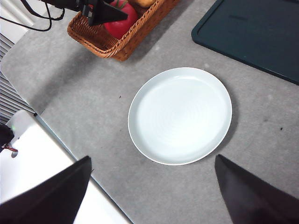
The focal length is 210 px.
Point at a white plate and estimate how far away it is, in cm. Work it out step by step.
Position in the image: (179, 116)
Opposite edges: (128, 116), (231, 116)
Span in pixels = 231 - 128 = 103 px
Actual span: about 18.5 cm
Distance = focal length * actual span / span in pixels = 210 * 18.5 / 103 = 37.7 cm
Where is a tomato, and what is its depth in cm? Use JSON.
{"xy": [119, 26], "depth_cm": 46.7}
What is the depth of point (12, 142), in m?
0.507
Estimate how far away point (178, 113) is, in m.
0.384
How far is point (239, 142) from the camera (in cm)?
33.0
